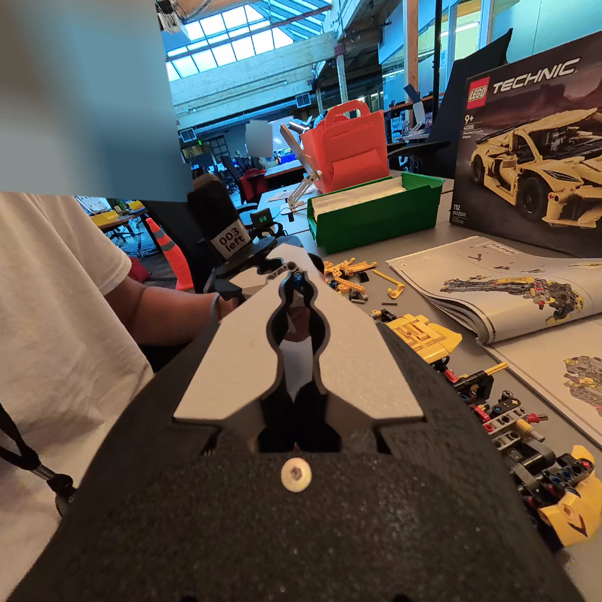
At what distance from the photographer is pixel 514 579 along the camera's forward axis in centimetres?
3.8

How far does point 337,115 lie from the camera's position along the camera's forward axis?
1016 millimetres

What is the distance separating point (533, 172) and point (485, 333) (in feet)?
1.025

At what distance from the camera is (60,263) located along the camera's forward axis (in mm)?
273

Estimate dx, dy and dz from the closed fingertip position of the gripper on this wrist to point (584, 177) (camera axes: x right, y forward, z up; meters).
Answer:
(0.383, 0.188, 0.151)

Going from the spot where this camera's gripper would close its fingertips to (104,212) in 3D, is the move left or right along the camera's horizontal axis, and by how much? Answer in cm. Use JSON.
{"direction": "left", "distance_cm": 253.0}

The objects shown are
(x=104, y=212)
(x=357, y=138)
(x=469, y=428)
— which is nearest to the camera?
(x=469, y=428)

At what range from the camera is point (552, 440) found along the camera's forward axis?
196 millimetres

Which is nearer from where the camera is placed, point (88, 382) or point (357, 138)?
point (88, 382)

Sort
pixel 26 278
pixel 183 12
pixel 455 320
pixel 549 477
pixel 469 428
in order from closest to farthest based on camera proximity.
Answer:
pixel 469 428 → pixel 549 477 → pixel 26 278 → pixel 455 320 → pixel 183 12

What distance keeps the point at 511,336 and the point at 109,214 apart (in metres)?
3.994

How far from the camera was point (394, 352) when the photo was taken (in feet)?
0.270

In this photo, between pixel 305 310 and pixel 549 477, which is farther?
pixel 305 310

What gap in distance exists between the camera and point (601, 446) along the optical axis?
18.5 centimetres

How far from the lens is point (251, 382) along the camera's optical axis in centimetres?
7.3

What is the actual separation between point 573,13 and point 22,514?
5.852 meters

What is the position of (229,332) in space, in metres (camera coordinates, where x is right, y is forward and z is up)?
(-0.026, 0.091, -0.011)

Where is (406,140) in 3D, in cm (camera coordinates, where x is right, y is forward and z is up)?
(134.2, 321.2, 204.4)

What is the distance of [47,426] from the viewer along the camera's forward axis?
234mm

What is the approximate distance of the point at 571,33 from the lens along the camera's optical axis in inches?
122.91

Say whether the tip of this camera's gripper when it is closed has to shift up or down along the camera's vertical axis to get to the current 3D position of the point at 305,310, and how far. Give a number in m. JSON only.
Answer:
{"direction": "down", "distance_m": 0.025}

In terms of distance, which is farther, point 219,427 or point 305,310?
point 305,310

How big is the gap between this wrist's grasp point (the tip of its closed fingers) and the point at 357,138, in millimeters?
1054

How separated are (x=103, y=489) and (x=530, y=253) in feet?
1.849

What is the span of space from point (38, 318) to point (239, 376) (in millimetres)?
288

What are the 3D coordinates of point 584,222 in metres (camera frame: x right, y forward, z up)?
(0.398, 0.354, 0.110)

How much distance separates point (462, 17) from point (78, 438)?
25.001 feet
